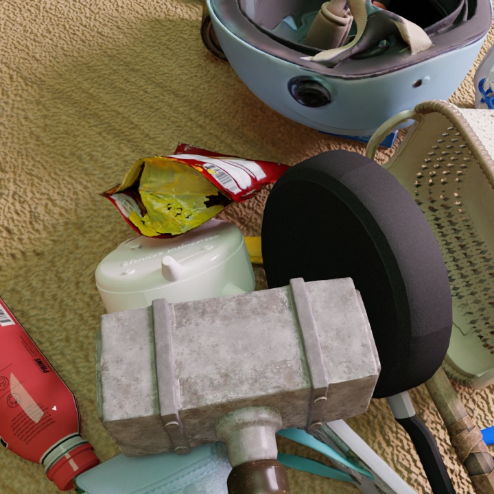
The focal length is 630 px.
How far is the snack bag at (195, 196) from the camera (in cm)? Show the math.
Opposite edges: (102, 195), (288, 166)
True span ≈ 17.3 cm
Span in the image = sqrt((288 - 102)^2 + (195 - 166)^2) = 188 px
Depth = focal length * true span / span in the image = 630 * 17.3 / 188 = 58.0 cm
